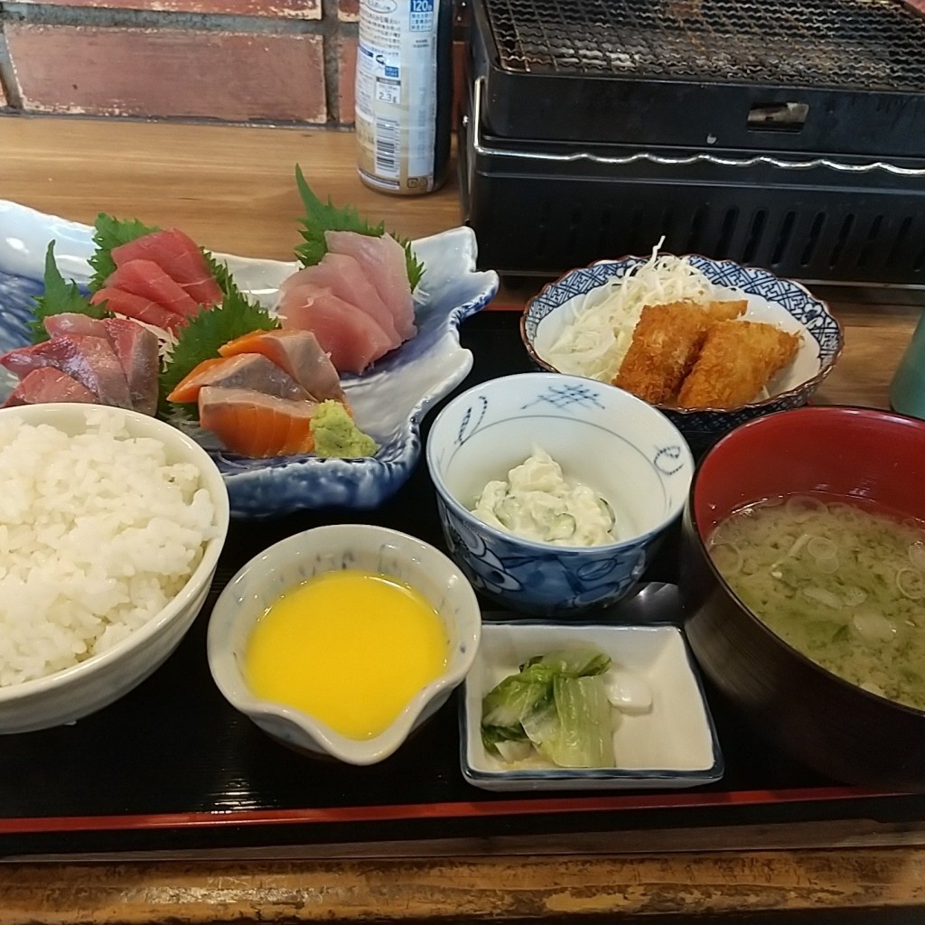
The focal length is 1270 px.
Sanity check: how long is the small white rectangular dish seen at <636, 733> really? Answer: approximately 87 mm
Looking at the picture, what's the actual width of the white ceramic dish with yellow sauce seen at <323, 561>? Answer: approximately 95 mm
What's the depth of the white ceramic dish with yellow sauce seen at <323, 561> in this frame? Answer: approximately 462 mm
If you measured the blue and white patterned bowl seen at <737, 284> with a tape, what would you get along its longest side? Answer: approximately 141 mm
